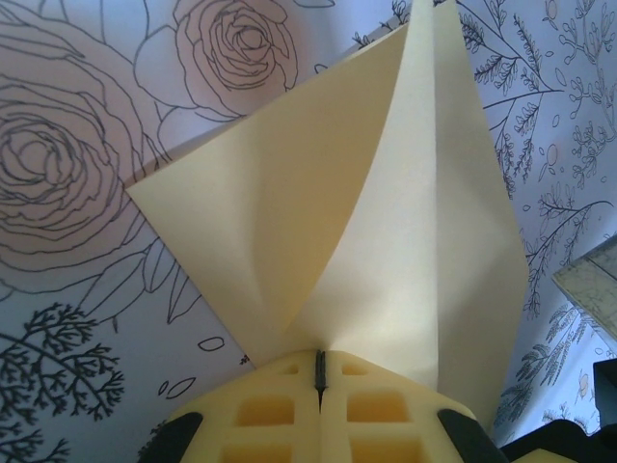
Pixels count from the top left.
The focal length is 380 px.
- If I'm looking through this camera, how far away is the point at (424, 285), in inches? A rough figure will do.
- about 4in
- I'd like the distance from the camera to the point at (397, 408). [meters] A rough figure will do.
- about 0.07m
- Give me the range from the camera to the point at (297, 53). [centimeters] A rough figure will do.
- about 8cm
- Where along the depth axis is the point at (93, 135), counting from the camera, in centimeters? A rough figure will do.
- about 6cm
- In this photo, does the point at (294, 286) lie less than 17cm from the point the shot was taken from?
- yes
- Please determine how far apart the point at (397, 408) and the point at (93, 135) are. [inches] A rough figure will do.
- about 3in
